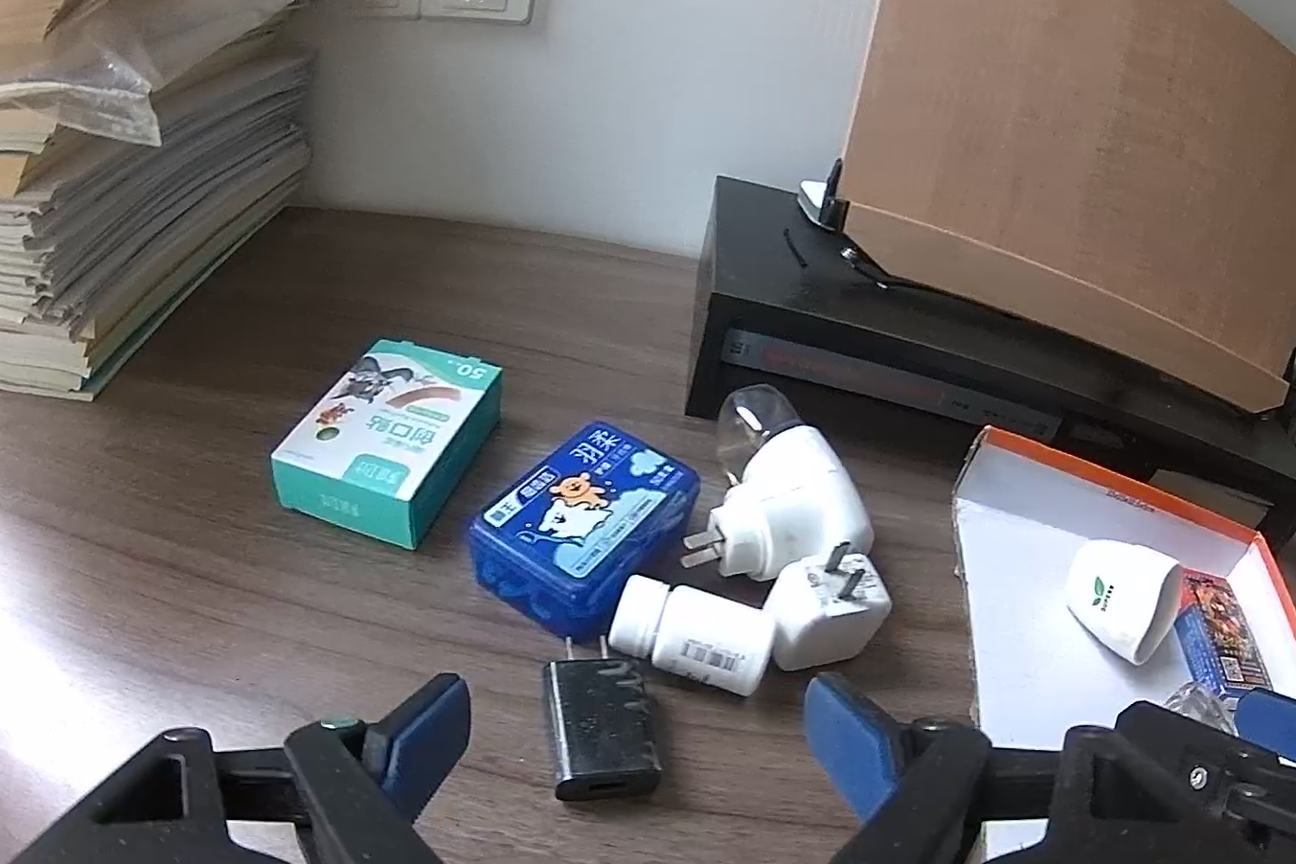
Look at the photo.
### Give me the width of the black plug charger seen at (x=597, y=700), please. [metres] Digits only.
0.03

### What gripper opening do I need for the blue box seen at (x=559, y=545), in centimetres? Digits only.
6

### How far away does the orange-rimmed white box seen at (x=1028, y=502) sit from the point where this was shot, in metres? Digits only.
0.36

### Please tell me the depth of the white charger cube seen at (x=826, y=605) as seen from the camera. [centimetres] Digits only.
25

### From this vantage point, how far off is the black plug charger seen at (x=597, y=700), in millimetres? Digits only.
233

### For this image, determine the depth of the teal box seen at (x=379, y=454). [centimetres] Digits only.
28

